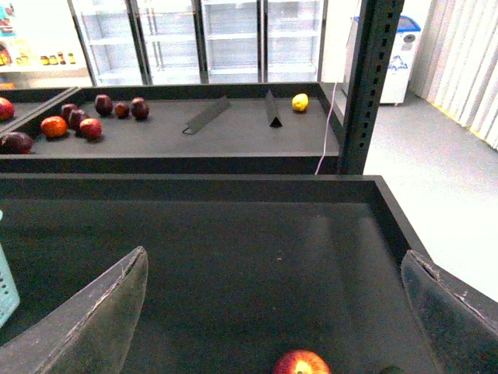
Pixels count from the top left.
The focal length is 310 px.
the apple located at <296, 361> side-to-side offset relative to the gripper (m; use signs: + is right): 0.054
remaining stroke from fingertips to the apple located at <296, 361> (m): 0.163
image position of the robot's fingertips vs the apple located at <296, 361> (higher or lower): higher
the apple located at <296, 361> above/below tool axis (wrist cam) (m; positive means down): 0.329
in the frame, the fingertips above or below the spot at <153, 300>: above
